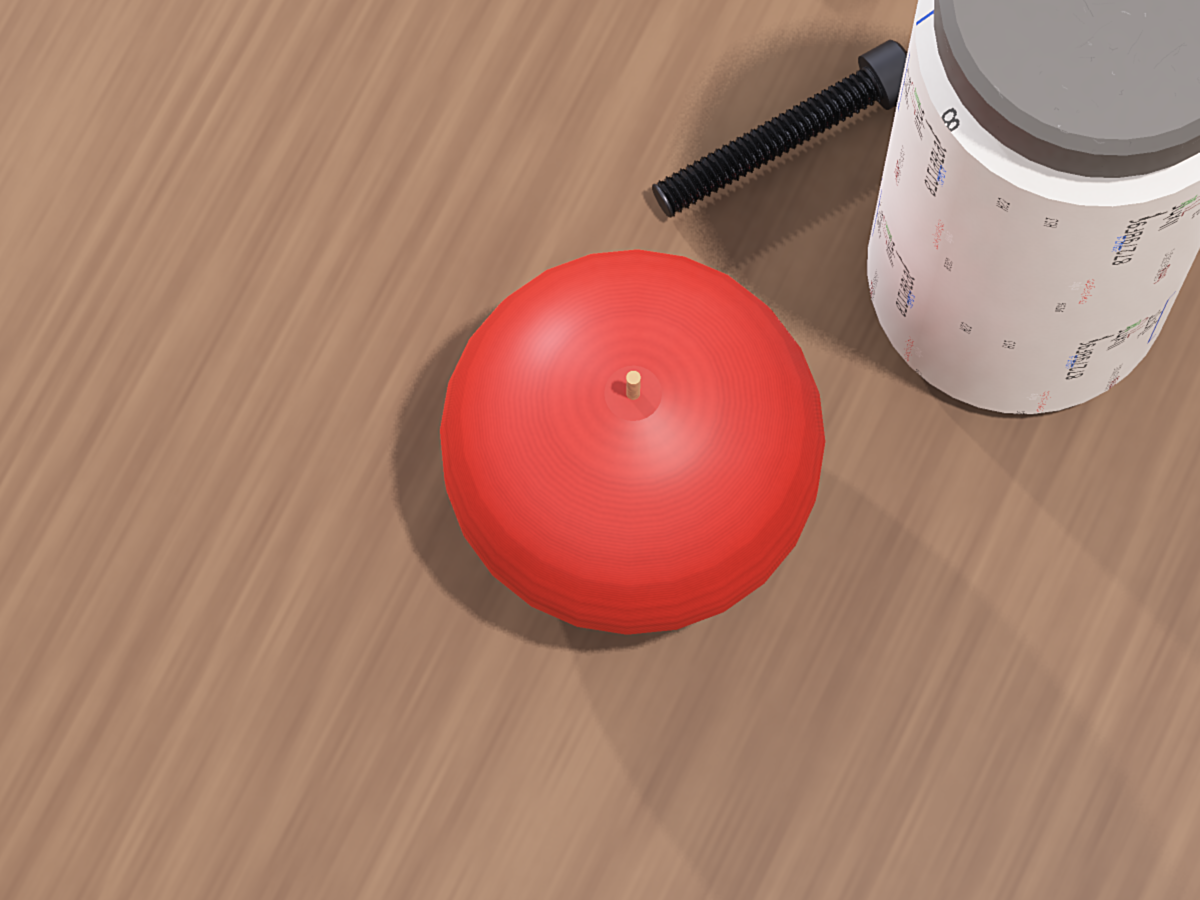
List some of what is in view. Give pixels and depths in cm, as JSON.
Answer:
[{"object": "bolt", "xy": [788, 129], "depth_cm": 76.2}]

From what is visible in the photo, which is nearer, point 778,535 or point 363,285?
point 778,535

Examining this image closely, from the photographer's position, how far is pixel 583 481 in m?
0.687

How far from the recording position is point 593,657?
74.3cm

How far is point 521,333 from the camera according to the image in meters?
0.698

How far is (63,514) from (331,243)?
0.251 ft

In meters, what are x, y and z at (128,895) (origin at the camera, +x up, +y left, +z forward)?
(-0.086, 0.091, 0.731)

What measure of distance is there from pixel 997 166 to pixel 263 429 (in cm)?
18.9

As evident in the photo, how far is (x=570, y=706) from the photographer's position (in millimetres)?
740

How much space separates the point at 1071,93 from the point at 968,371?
0.127 metres

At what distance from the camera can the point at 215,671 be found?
74.2 cm

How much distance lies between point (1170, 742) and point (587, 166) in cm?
16.4

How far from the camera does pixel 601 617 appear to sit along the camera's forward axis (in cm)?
70.5

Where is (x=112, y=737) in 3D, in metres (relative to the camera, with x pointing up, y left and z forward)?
(-0.056, 0.095, 0.739)

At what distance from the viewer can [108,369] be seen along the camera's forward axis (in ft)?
2.489

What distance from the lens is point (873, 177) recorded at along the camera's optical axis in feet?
2.522

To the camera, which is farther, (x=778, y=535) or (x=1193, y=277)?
(x=1193, y=277)
